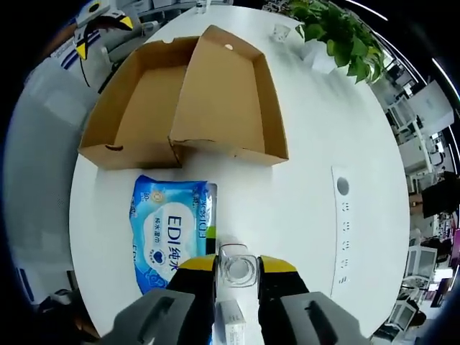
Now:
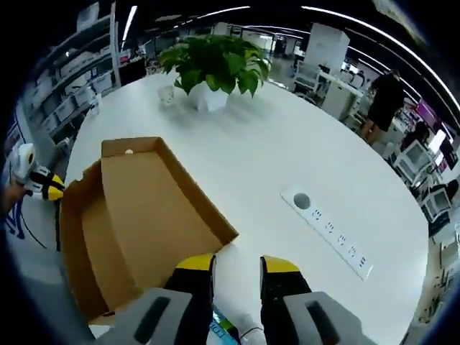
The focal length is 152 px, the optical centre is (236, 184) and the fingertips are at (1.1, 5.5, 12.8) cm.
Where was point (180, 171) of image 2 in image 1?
[269, 85]
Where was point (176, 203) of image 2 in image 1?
[249, 104]
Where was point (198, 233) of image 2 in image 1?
[254, 136]
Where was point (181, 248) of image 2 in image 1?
[233, 134]
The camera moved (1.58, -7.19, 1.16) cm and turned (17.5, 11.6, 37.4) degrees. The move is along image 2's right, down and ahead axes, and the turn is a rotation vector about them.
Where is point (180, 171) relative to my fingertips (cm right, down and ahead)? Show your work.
In image 1: (269, 85)
Lens distortion: too large to triangulate
Depth: about 28.0 cm
Right of the camera: about -10.8 cm
Down from the camera: about -2.5 cm
From the fingertips = (right, down, depth) - fingertips = (-10.8, -2.5, 28.0) - (1.1, 5.5, 12.8) = (-11.9, -8.0, 15.2) cm
Between the fingers? no
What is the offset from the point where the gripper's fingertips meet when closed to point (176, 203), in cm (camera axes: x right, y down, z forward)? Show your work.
In image 1: (249, 104)
Lens distortion: too large to triangulate
Depth: about 25.9 cm
Right of the camera: about -10.9 cm
Down from the camera: about 3.5 cm
From the fingertips = (right, down, depth) - fingertips = (-10.9, 3.5, 25.9) - (1.1, 5.5, 12.8) = (-12.0, -2.0, 13.1) cm
Between the fingers? no
